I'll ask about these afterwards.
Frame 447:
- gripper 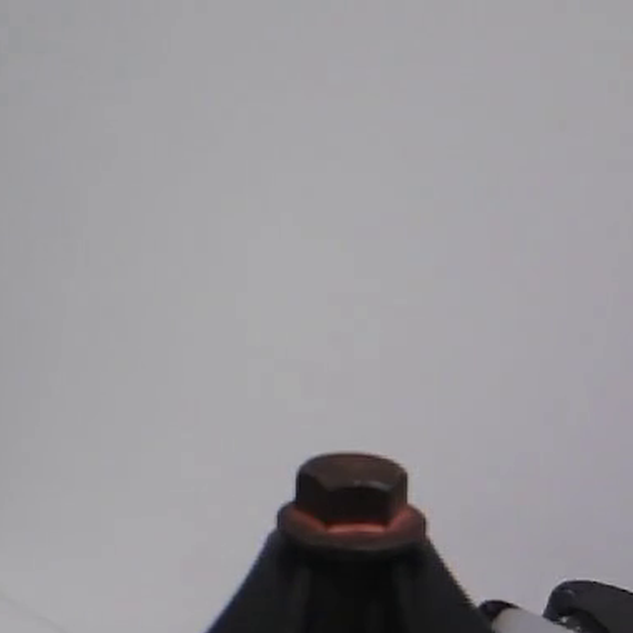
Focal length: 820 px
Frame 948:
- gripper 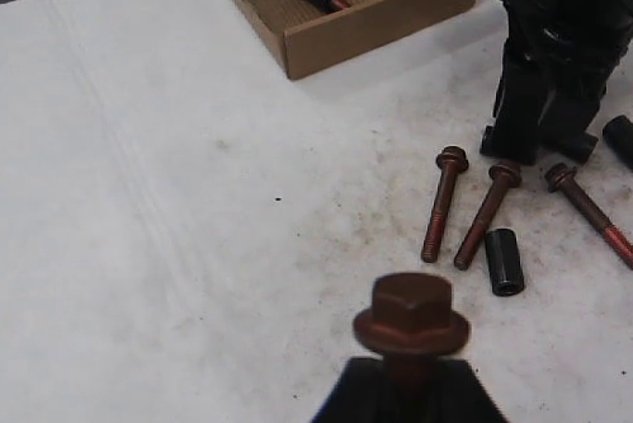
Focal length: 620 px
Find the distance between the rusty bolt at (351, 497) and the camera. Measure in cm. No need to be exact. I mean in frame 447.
roughly 10cm

